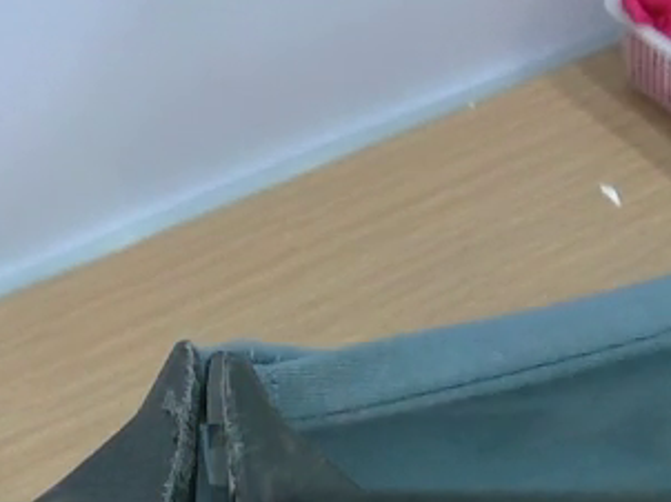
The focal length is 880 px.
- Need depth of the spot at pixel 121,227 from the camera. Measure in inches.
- approx. 34.9 in
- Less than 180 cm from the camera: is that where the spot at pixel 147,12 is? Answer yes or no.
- yes
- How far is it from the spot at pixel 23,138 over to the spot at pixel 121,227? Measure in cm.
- approx. 15.4 cm
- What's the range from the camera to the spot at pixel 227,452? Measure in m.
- approx. 0.095 m
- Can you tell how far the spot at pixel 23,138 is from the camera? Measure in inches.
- approx. 30.2 in
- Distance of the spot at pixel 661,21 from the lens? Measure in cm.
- approx. 91.1 cm
